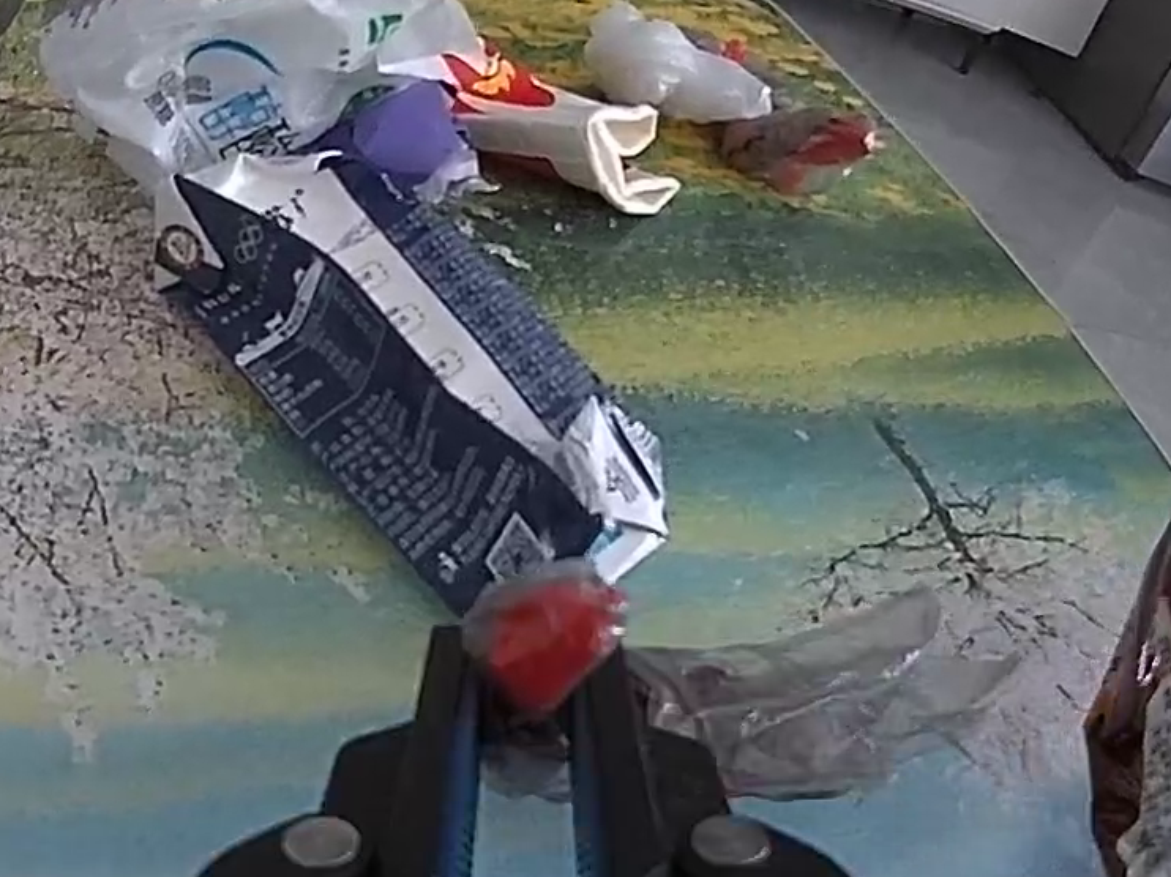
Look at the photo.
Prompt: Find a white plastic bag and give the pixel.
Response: <242, 73>

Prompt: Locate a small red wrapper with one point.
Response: <542, 636>

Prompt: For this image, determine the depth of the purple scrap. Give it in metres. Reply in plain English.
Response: It's roughly 0.24 metres from the lens.

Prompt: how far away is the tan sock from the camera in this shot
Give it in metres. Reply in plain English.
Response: I'd need a view that shows the tan sock, and this one doesn't.

